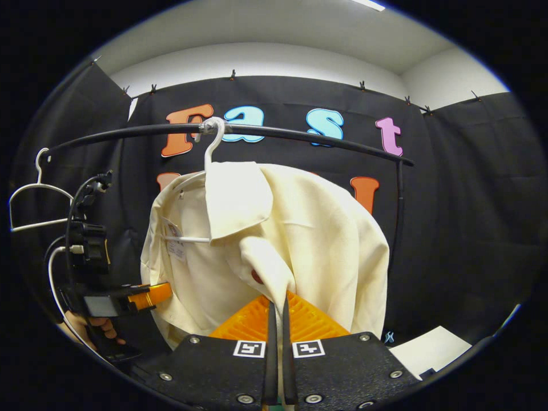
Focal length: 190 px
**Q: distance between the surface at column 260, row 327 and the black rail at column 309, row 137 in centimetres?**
around 30.6 cm

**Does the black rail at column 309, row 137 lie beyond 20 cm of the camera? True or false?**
true

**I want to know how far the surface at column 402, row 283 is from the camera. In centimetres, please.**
around 83.2 cm

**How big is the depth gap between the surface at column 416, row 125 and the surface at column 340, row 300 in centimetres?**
around 67.0 cm

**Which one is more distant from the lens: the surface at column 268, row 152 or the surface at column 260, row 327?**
the surface at column 268, row 152

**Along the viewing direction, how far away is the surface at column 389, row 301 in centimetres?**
around 84.1 cm

